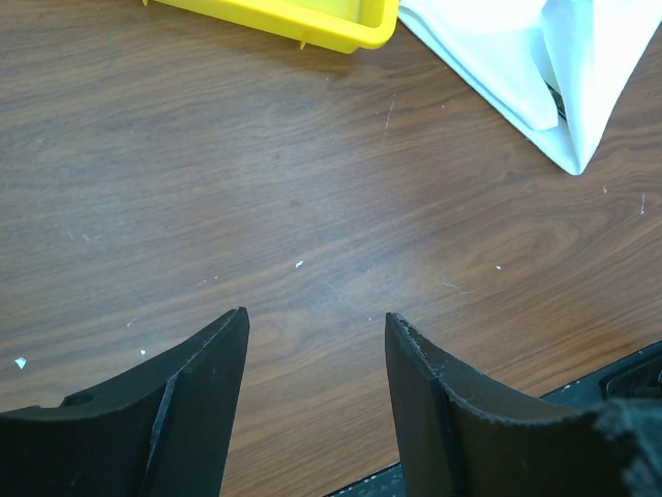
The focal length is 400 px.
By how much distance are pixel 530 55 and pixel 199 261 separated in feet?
1.270

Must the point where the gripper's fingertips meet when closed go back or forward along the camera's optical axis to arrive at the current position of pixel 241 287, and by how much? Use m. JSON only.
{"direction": "forward", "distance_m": 0.207}

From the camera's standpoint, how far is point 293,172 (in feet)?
1.181

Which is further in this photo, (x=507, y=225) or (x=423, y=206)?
(x=507, y=225)

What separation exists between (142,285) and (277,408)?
164 mm

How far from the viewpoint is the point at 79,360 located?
1.062ft

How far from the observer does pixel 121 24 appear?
0.314m

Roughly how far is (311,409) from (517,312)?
0.244 m

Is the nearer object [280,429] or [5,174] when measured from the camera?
[5,174]

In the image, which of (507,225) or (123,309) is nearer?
(123,309)

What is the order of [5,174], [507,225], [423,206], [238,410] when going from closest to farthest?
[5,174]
[238,410]
[423,206]
[507,225]

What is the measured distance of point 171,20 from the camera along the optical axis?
32.3cm

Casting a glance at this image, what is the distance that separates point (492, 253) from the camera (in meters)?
0.424

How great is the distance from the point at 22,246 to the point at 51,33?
163 millimetres

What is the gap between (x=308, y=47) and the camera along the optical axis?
35.5 cm

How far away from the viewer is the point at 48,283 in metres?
0.313

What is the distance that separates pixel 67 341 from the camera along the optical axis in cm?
32.1

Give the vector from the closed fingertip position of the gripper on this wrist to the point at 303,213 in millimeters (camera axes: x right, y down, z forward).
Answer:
(-23, -59, 217)

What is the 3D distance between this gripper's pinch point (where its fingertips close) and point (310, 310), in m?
0.229

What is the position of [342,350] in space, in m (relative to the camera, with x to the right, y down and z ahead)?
(0.005, 0.094, 0.386)

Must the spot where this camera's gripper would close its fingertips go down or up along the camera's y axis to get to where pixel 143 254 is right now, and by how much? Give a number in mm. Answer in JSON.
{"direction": "up", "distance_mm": 22}

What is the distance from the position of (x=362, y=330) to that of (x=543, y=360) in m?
0.225

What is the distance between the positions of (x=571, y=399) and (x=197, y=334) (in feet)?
1.630

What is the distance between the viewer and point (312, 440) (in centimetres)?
38.5

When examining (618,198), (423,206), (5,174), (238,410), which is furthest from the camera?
(618,198)

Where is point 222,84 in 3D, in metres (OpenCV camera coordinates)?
(-0.097, -0.141, 0.338)

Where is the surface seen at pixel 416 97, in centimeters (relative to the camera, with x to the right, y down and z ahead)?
(7.6, -14.8, 38.7)
